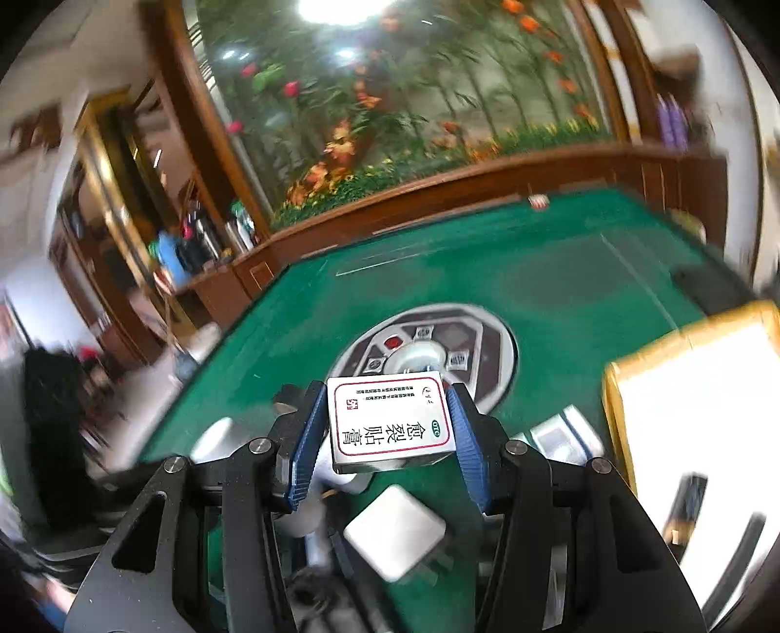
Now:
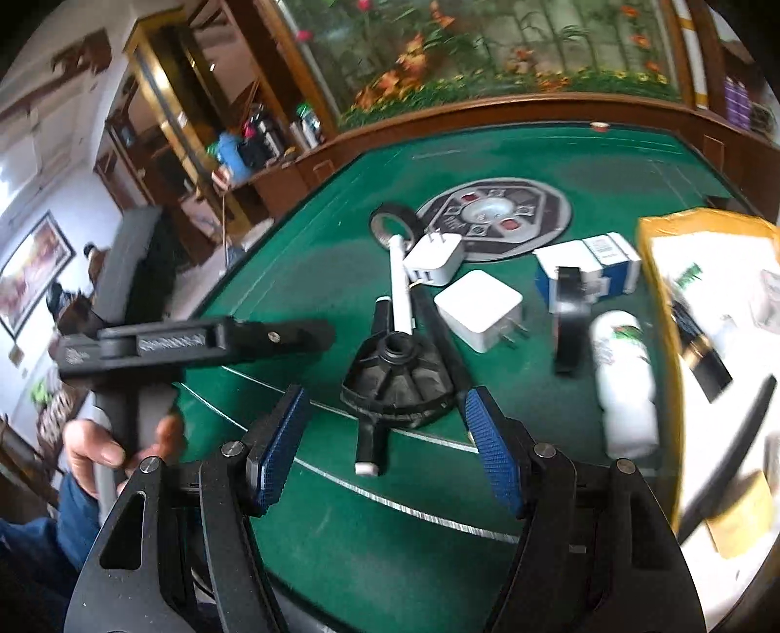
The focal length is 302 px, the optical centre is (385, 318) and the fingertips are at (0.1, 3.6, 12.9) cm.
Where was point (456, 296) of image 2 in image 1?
[371, 530]
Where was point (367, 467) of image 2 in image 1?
out of view
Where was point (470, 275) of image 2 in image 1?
[388, 496]
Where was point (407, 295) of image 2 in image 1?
[322, 507]
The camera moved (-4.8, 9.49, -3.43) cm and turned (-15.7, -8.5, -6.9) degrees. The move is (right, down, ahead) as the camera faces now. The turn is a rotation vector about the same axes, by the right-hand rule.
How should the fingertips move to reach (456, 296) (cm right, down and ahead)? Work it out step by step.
In image 1: (371, 530)
Lens distortion: too large to triangulate
Depth by eye ≈ 21.0 cm
Right of the camera = (x − centre x) × depth ÷ focal length = (456 − 385) × 21.0 ÷ 302 = 4.9 cm
Down from the camera = (y − centre y) × depth ÷ focal length = (296 − 318) × 21.0 ÷ 302 = -1.5 cm
Offset = (right, down, depth) − fingertips = (4.9, -1.5, 21.0) − (0.1, 3.6, 12.9) = (4.8, -5.1, 8.1) cm
Would closing now pinch that exact spot? no
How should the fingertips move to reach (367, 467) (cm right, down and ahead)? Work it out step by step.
In image 1: out of view, so can't triangulate
Depth by eye ≈ 16.0 cm
Right of the camera ≈ -1.1 cm
Down from the camera ≈ 8.7 cm
Offset = (right, down, depth) − fingertips = (-1.1, 8.7, 16.0) − (0.1, 3.6, 12.9) = (-1.2, 5.1, 3.1) cm
Would closing now pinch that exact spot? no
